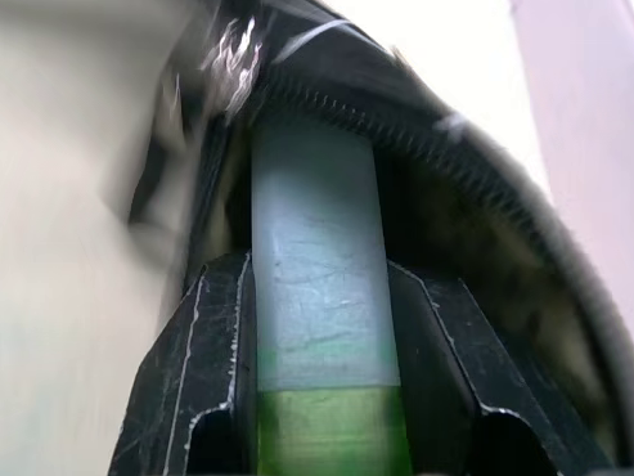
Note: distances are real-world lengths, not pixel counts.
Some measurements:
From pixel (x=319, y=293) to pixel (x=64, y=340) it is 3.3 inches.
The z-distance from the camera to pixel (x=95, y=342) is 5.5 inches.
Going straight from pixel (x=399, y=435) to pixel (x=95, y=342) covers 3.7 inches.
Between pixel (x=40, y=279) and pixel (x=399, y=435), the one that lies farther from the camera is pixel (x=40, y=279).
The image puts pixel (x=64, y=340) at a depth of 5.3 inches.
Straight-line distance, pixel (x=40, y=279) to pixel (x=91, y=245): 0.7 inches.
